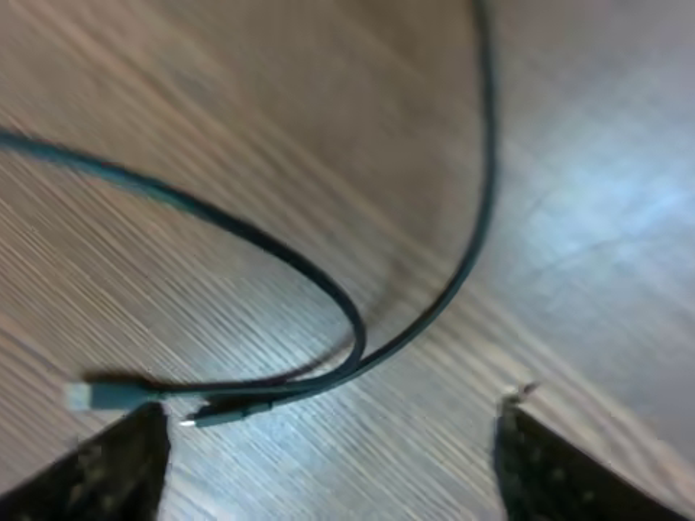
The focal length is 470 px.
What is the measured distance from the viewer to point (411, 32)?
0.17m

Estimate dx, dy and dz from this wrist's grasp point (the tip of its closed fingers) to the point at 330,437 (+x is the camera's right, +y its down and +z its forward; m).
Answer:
(-0.004, 0.047, 0.119)

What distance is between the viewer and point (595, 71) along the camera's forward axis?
161 mm

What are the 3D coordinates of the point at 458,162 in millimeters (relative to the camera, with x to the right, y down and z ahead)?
(41, -36, 176)

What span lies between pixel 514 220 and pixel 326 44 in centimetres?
9.6

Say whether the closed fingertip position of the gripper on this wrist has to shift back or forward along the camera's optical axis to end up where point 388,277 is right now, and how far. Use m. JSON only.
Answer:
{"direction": "forward", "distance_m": 0.096}

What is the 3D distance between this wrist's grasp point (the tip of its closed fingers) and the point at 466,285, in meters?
0.11

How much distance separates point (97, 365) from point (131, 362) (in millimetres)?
20

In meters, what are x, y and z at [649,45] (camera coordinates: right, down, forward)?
(0.099, -0.071, 0.156)

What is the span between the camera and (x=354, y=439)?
0.21m

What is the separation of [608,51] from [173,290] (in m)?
0.19

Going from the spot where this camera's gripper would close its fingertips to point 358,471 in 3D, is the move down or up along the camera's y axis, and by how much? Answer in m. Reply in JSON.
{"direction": "down", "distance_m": 0.063}

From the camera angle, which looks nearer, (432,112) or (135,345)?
(432,112)

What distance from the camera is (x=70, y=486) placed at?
0.06m

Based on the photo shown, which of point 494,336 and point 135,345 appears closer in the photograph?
point 494,336

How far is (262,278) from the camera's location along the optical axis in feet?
0.66

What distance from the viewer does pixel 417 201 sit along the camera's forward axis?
0.18 meters

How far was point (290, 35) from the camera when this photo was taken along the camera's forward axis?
176 mm

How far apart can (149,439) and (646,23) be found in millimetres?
187

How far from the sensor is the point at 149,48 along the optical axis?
187mm

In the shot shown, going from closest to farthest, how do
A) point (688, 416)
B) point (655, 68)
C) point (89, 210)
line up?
1. point (655, 68)
2. point (688, 416)
3. point (89, 210)

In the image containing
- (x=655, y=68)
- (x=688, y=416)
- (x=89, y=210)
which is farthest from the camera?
(x=89, y=210)

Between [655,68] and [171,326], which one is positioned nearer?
[655,68]

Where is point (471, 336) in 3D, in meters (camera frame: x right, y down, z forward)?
(0.050, 0.031, 0.191)

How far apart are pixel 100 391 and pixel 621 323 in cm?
23.8

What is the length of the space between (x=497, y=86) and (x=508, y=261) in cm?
6.4

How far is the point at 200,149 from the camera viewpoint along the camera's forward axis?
193 mm
